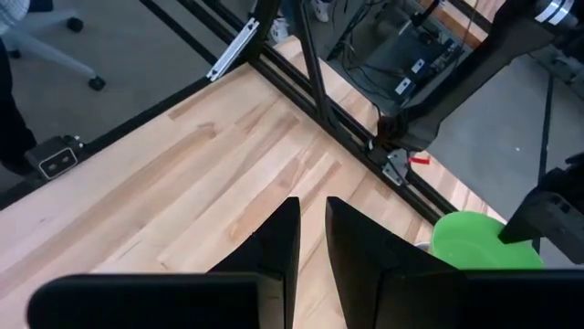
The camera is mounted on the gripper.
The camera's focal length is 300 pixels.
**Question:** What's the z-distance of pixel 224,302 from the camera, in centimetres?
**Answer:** 3.5

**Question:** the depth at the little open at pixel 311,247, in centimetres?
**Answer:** 53.3

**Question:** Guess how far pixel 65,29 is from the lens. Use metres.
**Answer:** 1.512

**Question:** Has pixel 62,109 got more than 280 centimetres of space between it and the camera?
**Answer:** no

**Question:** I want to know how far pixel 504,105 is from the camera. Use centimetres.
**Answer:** 286.6

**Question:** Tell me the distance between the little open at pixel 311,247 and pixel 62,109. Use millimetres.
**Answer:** 1370

